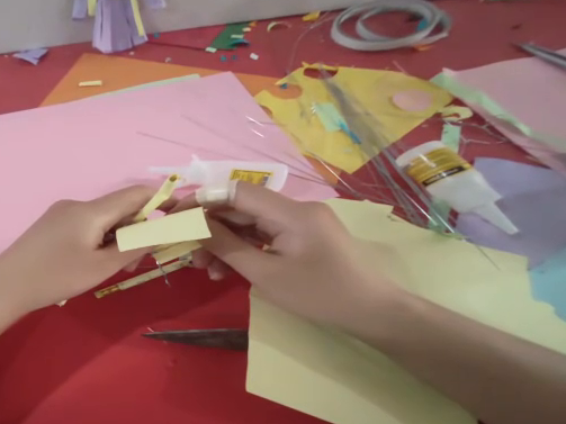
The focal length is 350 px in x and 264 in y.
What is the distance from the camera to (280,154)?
0.357 meters

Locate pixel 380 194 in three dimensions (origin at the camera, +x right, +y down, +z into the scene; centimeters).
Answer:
(6.7, -1.5, 35.8)

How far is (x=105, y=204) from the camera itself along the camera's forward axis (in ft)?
0.586

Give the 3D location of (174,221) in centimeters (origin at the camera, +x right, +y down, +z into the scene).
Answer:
(-5.0, 0.4, 18.5)

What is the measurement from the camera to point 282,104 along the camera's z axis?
40.2cm

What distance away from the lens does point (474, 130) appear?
428 millimetres

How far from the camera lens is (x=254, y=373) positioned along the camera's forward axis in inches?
7.94

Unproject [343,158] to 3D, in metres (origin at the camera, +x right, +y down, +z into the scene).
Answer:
(0.042, -0.057, 0.374)

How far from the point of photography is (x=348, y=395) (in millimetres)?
218

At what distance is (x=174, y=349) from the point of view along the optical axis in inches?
8.62

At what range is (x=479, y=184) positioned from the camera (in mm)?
358

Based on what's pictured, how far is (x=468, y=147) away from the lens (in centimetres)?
41.1
